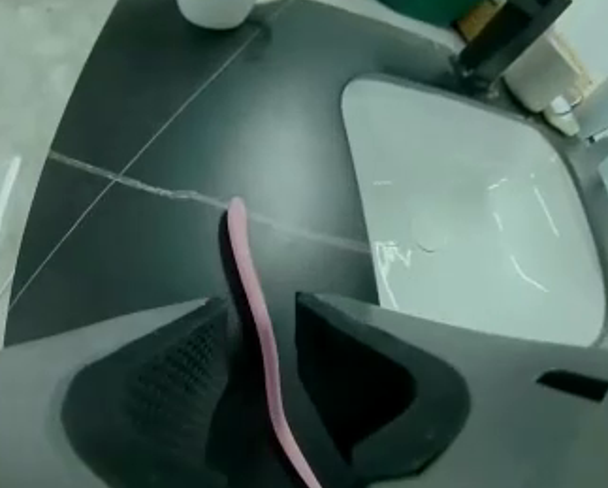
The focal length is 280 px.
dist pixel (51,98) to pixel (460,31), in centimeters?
Roughly 335.5cm in a straight line.
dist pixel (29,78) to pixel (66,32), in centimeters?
Roughly 31.0cm in a straight line.
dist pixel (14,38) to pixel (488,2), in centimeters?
Roughly 346.4cm in a straight line.
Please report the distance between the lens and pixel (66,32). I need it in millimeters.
About 756mm from the camera.
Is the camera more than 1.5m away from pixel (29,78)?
Nope
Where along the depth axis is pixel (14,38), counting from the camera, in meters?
0.637m from the camera.
